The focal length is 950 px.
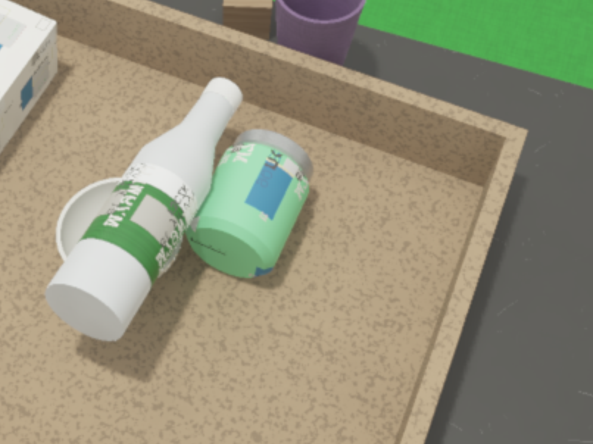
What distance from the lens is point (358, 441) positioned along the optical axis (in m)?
0.697

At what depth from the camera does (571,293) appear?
780 millimetres

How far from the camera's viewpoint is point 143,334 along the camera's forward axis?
725 millimetres

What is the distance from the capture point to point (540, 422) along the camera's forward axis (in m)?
0.721

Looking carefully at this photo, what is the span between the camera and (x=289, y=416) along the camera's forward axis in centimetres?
70.2

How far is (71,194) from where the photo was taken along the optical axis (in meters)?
0.783

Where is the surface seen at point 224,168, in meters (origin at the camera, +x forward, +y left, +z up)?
(0.733, 0.056, 0.041)

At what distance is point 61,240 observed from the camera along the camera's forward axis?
722mm

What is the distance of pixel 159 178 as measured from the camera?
67.3 centimetres

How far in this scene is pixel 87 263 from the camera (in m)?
0.624

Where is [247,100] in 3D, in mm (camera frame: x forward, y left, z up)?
(846, 43, 108)

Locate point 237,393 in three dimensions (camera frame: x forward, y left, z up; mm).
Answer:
(708, 44, -126)
